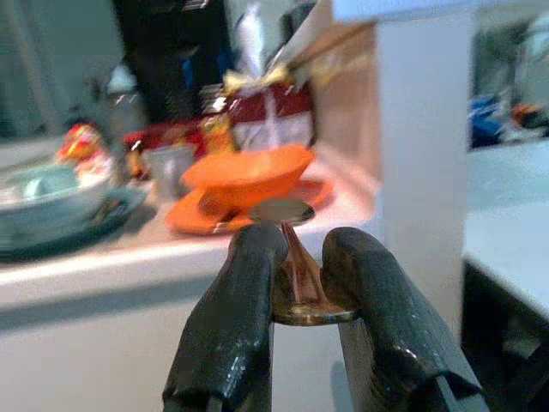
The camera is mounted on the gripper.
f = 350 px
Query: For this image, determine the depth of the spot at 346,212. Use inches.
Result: approximately 16.2 inches
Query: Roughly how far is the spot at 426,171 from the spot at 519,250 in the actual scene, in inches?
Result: approximately 7.0 inches
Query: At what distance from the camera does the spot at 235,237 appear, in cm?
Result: approximately 8.7 centimetres
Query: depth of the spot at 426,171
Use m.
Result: approximately 0.368 metres
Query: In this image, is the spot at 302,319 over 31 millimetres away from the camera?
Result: yep
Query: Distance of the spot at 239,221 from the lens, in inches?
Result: approximately 16.7 inches
